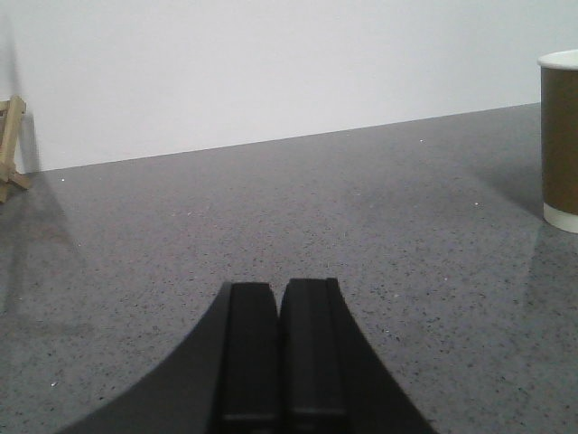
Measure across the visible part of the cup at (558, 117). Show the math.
True size: about 14.0 cm
Edges: (558, 52), (558, 227)
Apparent size = 227 - 52 = 175 px
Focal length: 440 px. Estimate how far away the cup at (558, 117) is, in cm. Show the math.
Depth = focal length * true size / apparent size = 440 * 14.0 / 175 = 35.2 cm
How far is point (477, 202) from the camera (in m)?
0.423
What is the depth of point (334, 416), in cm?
6.9
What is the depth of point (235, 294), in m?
0.106
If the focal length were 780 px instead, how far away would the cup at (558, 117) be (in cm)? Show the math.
Depth = focal length * true size / apparent size = 780 * 14.0 / 175 = 62.4 cm
